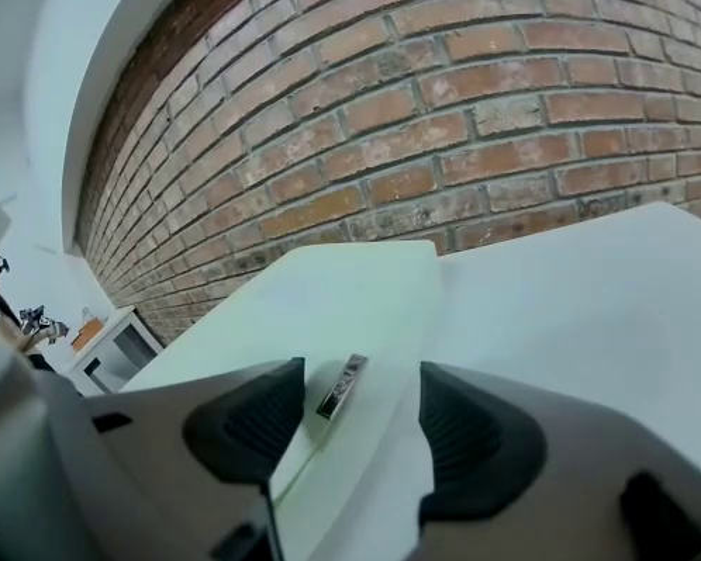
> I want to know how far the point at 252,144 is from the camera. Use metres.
~0.332 metres
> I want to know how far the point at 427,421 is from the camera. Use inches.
~3.3 inches
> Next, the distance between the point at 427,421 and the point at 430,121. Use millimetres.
~348 millimetres
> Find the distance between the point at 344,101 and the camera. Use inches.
~10.3 inches
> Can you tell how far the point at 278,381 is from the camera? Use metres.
~0.079 metres
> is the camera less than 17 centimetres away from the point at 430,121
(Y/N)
N
